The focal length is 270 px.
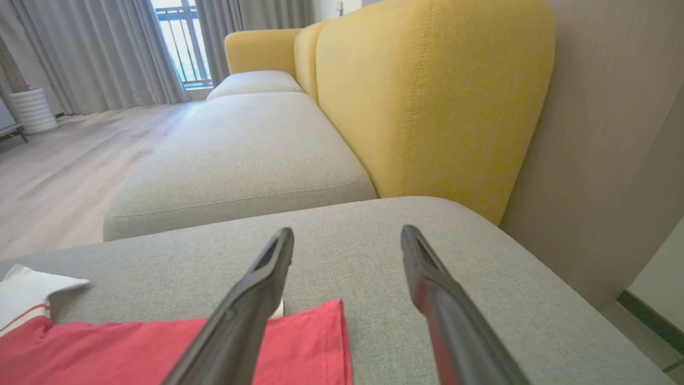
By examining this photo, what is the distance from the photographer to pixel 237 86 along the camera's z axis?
1.674 metres

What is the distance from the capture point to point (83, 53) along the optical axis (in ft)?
9.291

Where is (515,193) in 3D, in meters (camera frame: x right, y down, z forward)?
(0.409, 0.002, 0.619)

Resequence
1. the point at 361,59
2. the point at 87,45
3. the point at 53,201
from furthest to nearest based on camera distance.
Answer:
the point at 87,45
the point at 53,201
the point at 361,59

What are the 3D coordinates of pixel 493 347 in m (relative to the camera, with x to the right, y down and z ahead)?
(0.034, 0.035, 0.057)

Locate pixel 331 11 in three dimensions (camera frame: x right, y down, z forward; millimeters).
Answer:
(-86, -1505, 2310)

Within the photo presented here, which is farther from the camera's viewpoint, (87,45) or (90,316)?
(87,45)

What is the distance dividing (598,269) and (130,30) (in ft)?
13.355

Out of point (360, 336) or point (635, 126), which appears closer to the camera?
point (360, 336)

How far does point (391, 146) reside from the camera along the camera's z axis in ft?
1.808

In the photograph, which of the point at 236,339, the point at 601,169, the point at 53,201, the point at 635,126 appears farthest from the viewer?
the point at 53,201

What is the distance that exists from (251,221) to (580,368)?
396 mm

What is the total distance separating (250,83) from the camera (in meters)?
1.762

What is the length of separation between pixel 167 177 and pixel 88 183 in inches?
51.18

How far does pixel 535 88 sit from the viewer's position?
0.492 meters

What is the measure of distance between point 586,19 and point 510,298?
1.656 ft

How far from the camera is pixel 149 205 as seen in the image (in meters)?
0.498

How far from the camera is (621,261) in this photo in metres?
0.534

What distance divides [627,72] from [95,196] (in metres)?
1.885

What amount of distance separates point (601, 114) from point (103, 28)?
4.103 m

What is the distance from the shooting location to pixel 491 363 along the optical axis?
0.175 feet

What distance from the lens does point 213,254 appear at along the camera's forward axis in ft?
1.021

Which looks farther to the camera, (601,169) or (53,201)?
(53,201)
